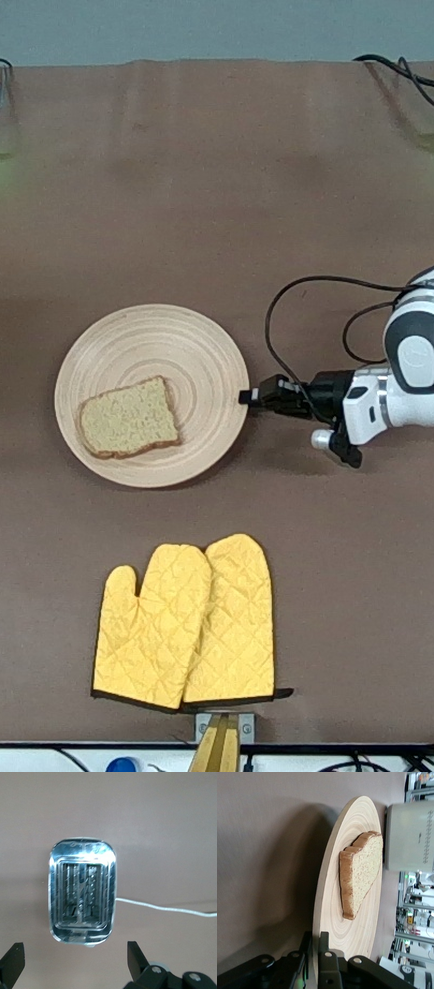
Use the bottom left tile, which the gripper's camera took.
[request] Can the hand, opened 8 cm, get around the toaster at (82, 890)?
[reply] No
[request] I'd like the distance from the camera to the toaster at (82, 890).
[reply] Looks like 0.403 m.
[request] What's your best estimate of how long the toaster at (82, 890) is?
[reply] Around 0.249 m, longest side.
